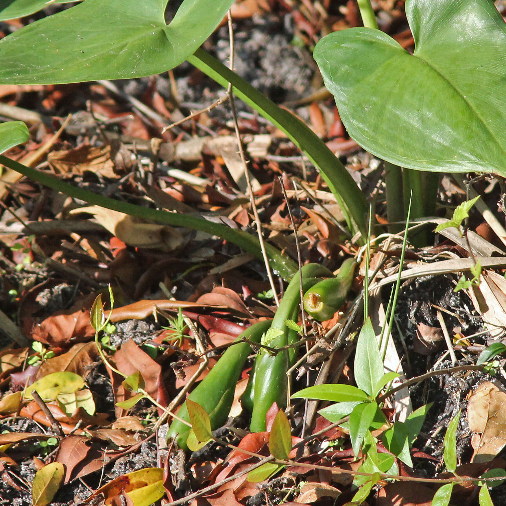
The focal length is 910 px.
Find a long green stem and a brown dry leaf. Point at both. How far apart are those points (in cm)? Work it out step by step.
Long green stem: pixel (160, 218), depth ≈ 48.4 cm
Brown dry leaf: pixel (135, 229), depth ≈ 53.6 cm
Difference in the image plane ≈ 1.7 cm
Depth difference = 53.6 - 48.4 = 5.2 cm
Total distance = √(difference in the image plane² + depth difference²) = √(1.7² + 5.2²) = 5.5 cm
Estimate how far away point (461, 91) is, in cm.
38.2
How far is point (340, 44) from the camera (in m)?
0.410
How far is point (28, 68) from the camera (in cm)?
39.4
